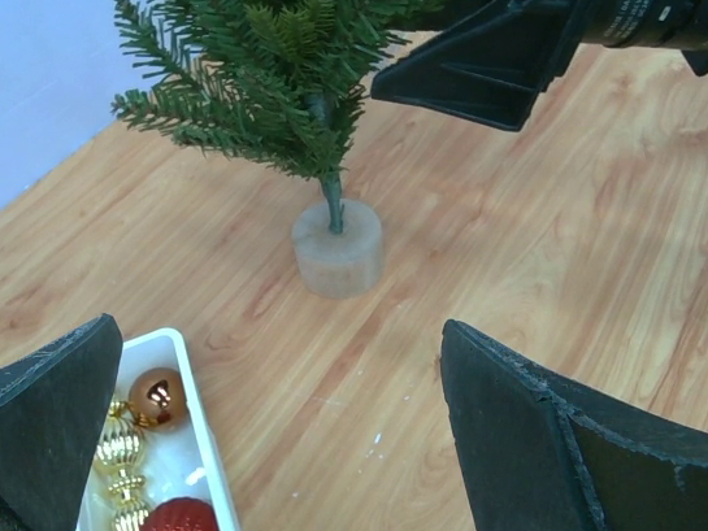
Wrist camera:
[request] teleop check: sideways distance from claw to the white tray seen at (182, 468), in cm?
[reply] 7.2 left
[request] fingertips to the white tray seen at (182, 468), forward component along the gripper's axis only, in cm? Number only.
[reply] 6.2
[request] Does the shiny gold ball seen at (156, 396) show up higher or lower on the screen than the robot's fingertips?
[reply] lower
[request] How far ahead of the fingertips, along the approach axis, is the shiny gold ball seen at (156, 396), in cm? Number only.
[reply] 10.1
